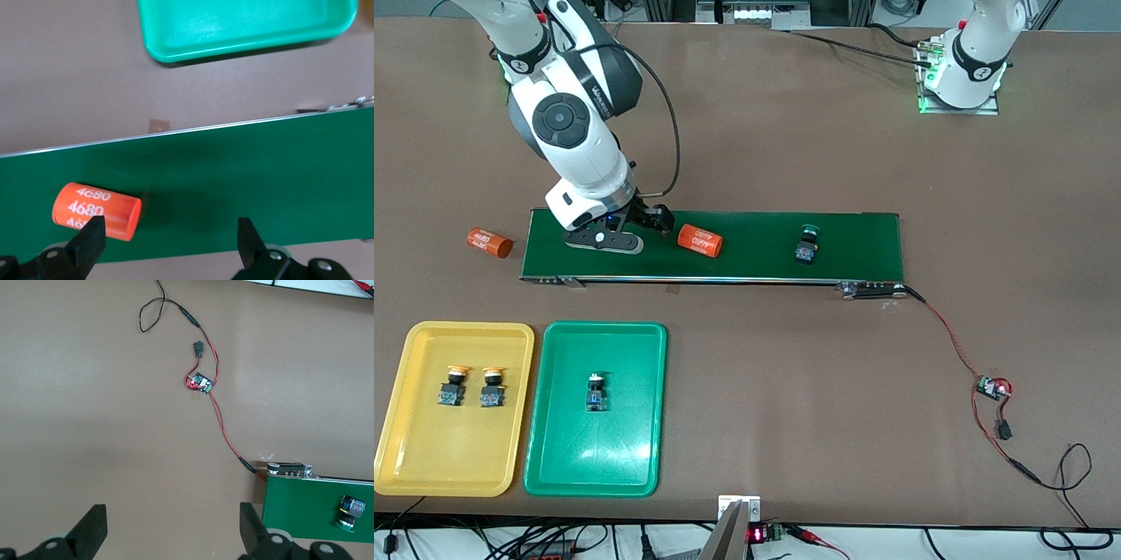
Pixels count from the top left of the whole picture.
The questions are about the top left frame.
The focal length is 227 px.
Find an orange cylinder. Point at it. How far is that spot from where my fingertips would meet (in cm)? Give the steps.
Where the fingertips would meet: at (173, 222), depth ≈ 16.4 cm
Orange cylinder: at (96, 211), depth ≈ 22.6 cm
Ahead = object depth - fingertip depth = 22.6 - 16.4 = 6.2 cm
Right of the fingertips ≈ -8.2 cm
Down from the fingertips ≈ 1.1 cm
Distance = sqrt(ahead^2 + right^2 + down^2) = sqrt(6.2^2 + (-8.2)^2 + 1.1^2) = 10.3 cm
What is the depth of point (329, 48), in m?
0.289
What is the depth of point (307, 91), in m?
0.299
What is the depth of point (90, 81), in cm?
31.3
